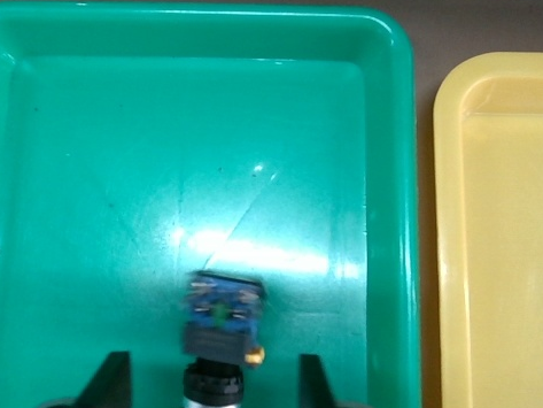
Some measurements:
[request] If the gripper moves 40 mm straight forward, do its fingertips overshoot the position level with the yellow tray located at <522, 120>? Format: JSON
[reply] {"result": false}
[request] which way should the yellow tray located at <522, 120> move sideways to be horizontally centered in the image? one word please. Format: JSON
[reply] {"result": "left"}
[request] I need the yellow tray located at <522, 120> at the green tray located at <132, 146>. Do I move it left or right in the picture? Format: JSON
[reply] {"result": "left"}
